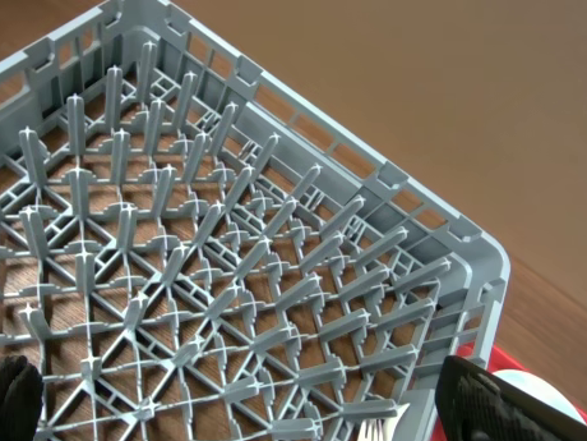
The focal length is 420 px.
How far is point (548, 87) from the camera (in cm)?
41.6
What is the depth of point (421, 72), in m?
0.473
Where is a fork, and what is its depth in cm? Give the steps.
Pixel: (375, 432)
Edges: (361, 423), (392, 435)
Size in the image = √((392 − 361)² + (435 − 423)²) = 33 px
True size ≈ 2.9 cm
Depth = focal length × true size / size in the image = 420 × 2.9 / 33 = 36.9 cm
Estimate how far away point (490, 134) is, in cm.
47.8
